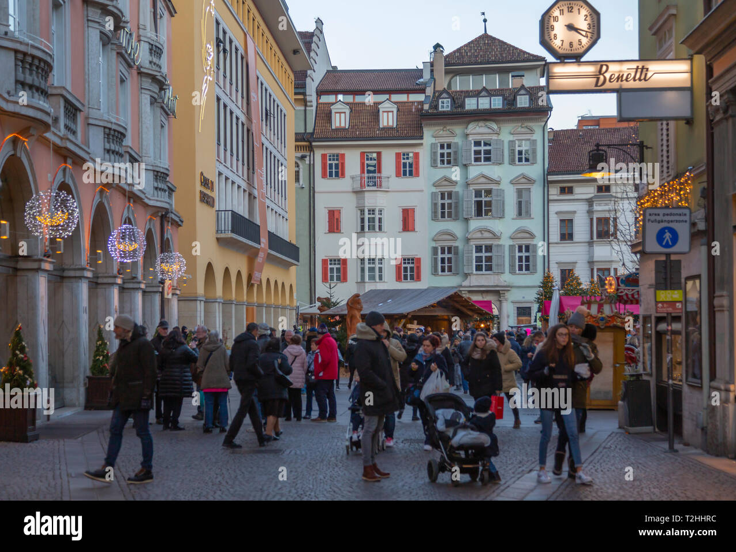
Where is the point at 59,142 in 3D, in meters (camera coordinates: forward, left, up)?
(19.26, 5.85, 2.54)

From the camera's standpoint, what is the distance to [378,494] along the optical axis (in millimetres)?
10453

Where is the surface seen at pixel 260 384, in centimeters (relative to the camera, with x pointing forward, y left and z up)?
(1551, 165, -166)

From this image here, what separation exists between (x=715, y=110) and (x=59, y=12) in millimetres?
13256

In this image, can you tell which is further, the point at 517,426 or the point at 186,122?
the point at 186,122

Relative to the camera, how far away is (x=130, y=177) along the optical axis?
25.6m

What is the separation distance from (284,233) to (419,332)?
1250 inches

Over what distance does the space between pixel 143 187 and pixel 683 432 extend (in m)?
16.9

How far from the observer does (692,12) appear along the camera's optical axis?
16.0m

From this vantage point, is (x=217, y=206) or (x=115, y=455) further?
(x=217, y=206)

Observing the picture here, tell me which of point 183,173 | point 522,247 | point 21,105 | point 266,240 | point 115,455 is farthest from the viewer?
point 522,247

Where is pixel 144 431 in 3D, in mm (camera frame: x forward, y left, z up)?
(11239, 2480, -1716)

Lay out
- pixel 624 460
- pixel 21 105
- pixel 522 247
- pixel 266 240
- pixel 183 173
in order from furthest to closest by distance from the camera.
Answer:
pixel 522 247 → pixel 266 240 → pixel 183 173 → pixel 21 105 → pixel 624 460

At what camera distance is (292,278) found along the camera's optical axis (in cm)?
6307

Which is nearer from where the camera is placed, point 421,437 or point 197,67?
point 421,437

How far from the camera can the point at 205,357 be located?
17.2 meters

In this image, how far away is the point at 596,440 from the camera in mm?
15915

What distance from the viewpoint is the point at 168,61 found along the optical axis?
33701 mm

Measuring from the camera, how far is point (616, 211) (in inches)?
1275

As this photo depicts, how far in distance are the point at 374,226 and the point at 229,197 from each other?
22411 millimetres

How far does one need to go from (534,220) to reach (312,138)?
50.9ft

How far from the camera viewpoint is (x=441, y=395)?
1201 centimetres

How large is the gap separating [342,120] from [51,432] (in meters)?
52.4
